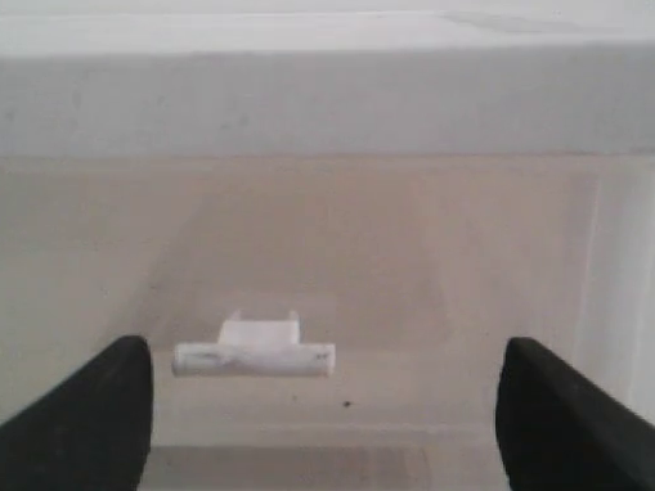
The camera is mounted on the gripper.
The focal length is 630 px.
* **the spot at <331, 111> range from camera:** 102 millimeters
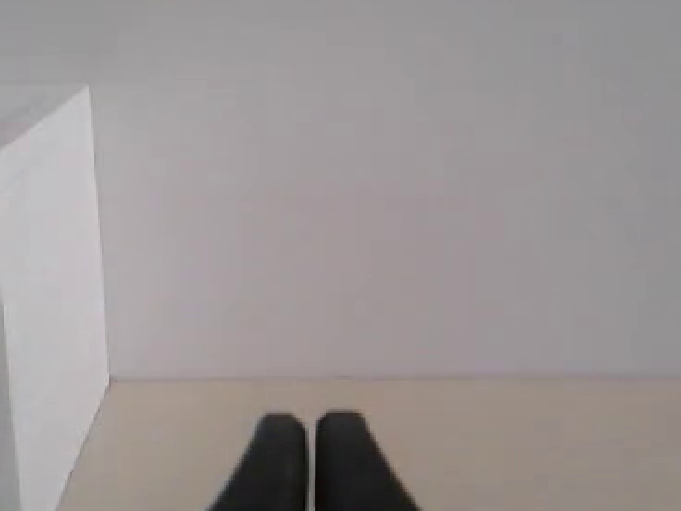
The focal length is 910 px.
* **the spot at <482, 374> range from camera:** 737 millimeters
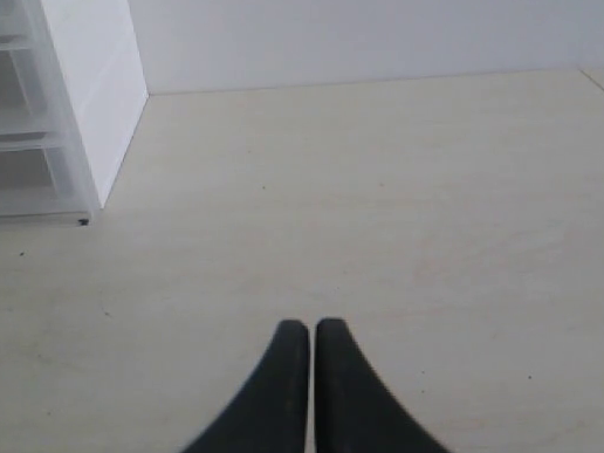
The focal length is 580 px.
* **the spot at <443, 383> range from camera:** 325 millimeters
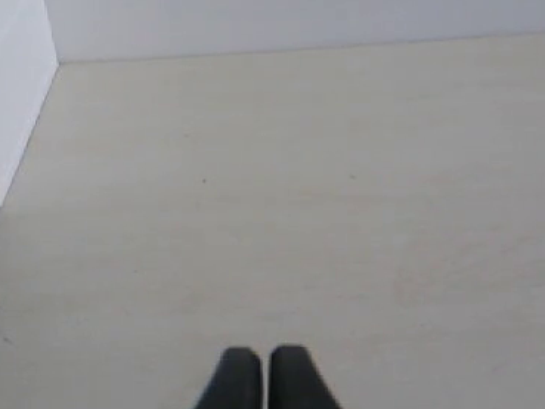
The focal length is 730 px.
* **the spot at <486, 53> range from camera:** 659 millimeters
